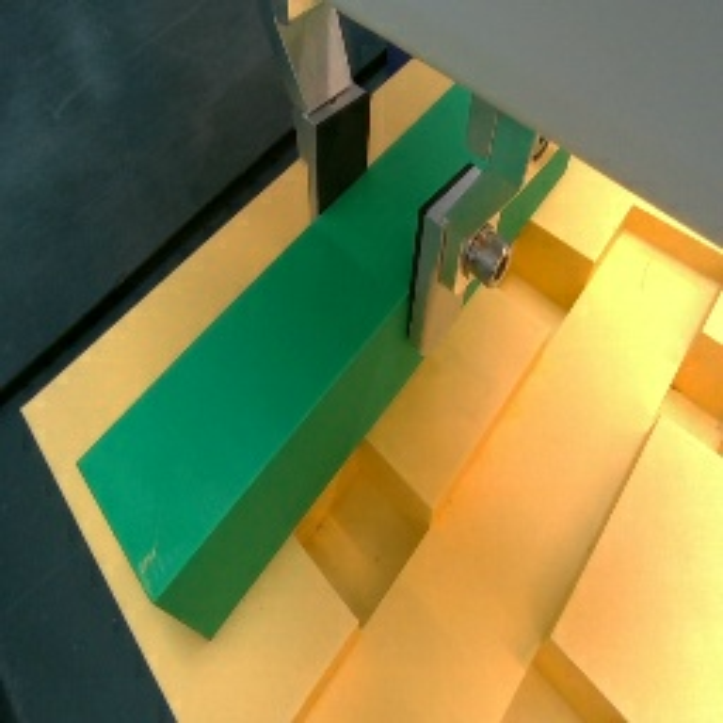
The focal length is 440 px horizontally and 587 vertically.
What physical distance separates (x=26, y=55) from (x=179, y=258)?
4.16 inches

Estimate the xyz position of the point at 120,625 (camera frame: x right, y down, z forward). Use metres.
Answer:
(-0.095, 0.080, 0.179)

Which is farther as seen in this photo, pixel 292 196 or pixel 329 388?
pixel 292 196

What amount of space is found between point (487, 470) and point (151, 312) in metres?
0.138

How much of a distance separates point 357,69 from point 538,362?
24.3 centimetres

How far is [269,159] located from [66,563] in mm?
213

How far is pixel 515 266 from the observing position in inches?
7.95

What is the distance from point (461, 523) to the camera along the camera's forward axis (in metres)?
0.142

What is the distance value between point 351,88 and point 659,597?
0.459 ft

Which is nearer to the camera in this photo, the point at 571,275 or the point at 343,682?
the point at 343,682

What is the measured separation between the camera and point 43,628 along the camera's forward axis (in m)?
0.181

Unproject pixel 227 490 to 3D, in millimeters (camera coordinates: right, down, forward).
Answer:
(-29, 22, 102)

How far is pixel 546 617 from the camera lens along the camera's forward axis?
12.9cm

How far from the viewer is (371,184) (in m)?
0.145

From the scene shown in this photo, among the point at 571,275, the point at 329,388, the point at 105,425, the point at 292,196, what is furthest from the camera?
the point at 292,196

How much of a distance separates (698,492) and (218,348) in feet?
0.473

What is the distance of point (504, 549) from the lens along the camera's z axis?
0.138 metres

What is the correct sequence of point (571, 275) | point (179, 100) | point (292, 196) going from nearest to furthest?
point (571, 275)
point (292, 196)
point (179, 100)

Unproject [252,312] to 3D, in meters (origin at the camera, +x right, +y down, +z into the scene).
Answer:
(-0.028, -0.011, 0.123)

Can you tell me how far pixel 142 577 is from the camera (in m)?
0.095

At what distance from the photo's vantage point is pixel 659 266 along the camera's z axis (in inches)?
7.15

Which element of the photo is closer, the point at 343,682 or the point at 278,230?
the point at 343,682

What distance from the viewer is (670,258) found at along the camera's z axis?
18.3 centimetres
